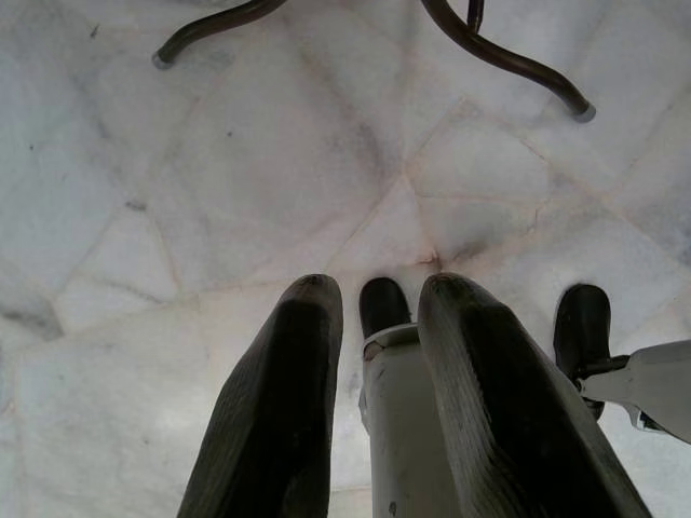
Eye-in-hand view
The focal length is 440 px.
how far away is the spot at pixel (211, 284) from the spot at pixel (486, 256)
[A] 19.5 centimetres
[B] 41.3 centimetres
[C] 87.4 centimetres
[B]
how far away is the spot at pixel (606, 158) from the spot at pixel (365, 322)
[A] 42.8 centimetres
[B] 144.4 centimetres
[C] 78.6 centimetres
[A]
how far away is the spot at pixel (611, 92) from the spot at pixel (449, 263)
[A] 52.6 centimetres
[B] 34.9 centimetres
[B]
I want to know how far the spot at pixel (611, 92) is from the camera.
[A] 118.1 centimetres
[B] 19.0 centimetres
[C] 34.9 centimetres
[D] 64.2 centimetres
[D]
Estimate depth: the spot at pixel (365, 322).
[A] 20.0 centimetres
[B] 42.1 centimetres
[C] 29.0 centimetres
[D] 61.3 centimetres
[D]
